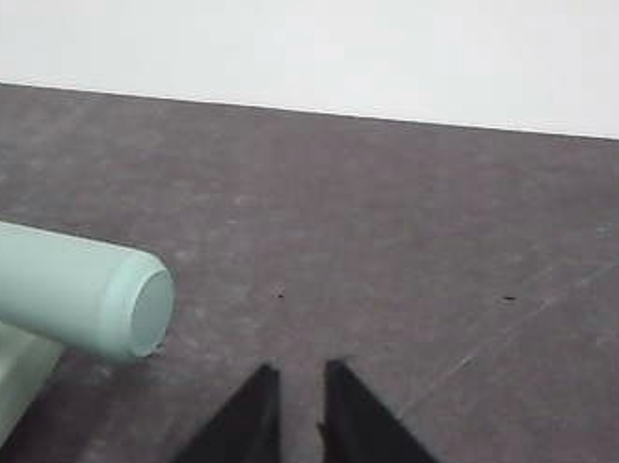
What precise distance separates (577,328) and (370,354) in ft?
0.380

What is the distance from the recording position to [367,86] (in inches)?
28.98

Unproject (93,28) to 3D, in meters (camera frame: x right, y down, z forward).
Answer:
(-0.193, -0.182, 0.742)

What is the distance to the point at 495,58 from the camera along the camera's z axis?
71.4 cm

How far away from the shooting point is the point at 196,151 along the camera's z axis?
0.644m

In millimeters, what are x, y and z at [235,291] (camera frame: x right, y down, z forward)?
(-41, 33, 460)

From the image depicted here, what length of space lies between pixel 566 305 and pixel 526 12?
0.321 m

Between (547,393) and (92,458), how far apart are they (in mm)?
206

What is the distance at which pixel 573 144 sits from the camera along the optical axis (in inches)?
28.01

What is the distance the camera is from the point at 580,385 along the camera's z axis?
403 mm

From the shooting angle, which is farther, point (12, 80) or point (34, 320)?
point (12, 80)

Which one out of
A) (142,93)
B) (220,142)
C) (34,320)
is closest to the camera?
(34,320)

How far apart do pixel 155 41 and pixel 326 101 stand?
162 mm

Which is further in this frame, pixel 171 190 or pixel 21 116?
pixel 21 116

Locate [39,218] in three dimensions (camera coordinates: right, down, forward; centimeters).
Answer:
(-16.9, -0.8, 52.6)

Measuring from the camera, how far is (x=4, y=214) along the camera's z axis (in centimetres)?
52.5

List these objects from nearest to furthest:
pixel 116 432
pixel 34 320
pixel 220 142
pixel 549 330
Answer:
pixel 34 320 → pixel 116 432 → pixel 549 330 → pixel 220 142

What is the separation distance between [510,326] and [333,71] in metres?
0.356

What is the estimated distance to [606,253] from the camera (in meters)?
0.527

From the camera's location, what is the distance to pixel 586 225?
56.3cm

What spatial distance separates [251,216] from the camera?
54.4 centimetres

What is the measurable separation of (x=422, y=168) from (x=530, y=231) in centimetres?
11.6

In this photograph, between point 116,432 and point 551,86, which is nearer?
point 116,432
